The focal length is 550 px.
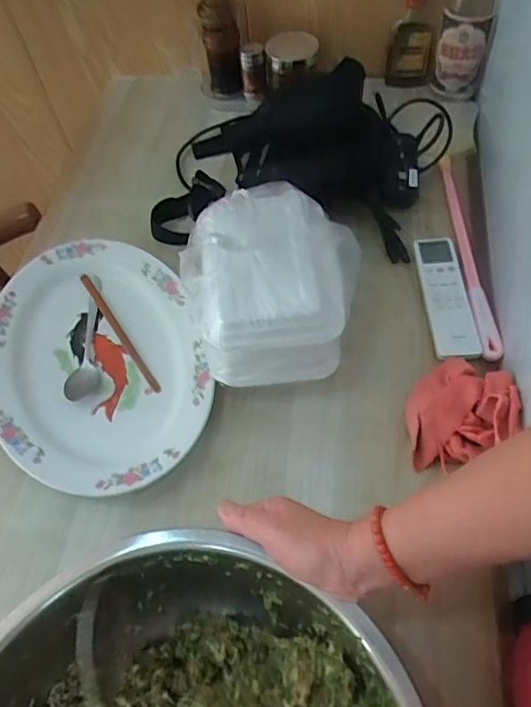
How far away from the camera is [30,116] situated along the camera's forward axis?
42.16 inches

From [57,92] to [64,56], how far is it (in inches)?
2.97

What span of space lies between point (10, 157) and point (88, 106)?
264 mm

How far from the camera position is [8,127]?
3.657ft

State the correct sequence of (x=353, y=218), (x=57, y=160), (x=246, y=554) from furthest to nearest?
(x=57, y=160) → (x=353, y=218) → (x=246, y=554)

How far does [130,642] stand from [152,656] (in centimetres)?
2.3

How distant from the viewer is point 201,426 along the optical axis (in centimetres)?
56.4

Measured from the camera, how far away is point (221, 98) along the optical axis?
921 millimetres

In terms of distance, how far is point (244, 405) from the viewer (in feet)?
1.944

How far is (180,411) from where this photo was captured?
584 mm

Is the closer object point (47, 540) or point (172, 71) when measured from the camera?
point (47, 540)

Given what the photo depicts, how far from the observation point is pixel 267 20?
3.052 feet

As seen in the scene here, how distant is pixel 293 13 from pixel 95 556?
843 mm

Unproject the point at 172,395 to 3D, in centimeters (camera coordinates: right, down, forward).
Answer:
(-10.2, 4.6, 60.3)

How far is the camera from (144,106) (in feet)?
3.015

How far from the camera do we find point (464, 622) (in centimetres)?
44.8

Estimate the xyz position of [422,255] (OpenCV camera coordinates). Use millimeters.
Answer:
(203, -126, 708)

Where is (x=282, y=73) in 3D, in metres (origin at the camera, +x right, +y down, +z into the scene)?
(0.027, -0.430, 0.842)

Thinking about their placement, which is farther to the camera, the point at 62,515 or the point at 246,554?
the point at 62,515

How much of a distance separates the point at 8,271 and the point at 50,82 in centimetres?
38.4

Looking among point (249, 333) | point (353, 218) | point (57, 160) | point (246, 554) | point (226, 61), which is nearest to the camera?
point (246, 554)

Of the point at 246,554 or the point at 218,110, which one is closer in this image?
the point at 246,554

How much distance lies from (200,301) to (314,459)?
20.9 centimetres
